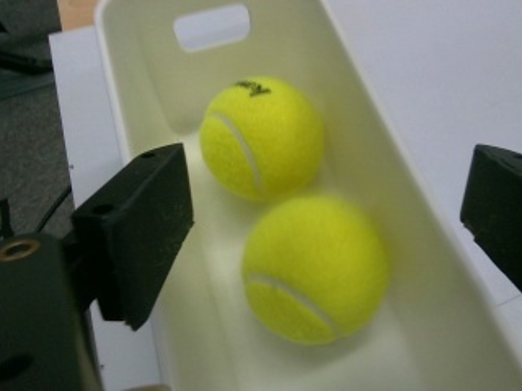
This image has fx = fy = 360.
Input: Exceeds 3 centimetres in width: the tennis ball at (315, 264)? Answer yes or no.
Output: Yes.
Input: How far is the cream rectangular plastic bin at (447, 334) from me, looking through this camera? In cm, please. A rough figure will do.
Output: 13 centimetres.
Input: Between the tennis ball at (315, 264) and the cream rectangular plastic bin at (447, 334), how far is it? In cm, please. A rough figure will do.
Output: 6 centimetres.
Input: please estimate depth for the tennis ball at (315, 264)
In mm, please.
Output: 148 millimetres.
